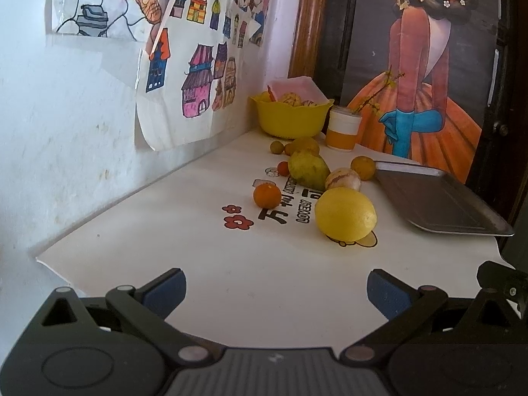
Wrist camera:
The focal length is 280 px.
Question: Which half of the picture would contain the part of the metal tray at (430,198), right or left, after a flip that keeps the top and bottom edges where they are?
Answer: left

Question: If the right half of the photo were blacked out, could you still see the part of the metal tray at (430,198)?
Answer: no

